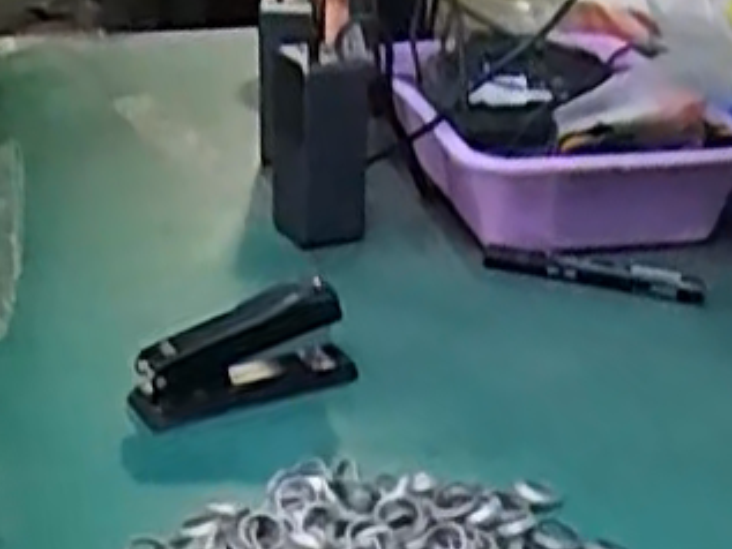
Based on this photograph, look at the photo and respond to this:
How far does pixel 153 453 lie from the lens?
2.328 feet

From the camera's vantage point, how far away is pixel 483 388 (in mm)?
807

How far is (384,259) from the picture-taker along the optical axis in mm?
938

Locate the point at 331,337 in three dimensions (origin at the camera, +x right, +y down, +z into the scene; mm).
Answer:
(-20, 37, 784)

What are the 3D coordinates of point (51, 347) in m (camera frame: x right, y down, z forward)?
(-0.181, 0.042, 0.784)

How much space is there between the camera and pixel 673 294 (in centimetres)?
88.7

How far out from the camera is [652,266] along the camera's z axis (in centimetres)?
93.7

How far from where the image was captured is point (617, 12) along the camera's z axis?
1232 millimetres

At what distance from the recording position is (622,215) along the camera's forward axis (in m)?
0.95

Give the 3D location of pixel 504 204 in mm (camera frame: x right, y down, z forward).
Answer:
(92, -46, 918)

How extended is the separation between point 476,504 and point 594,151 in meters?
0.36

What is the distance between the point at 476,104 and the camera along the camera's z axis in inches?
40.58

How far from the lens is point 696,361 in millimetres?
825
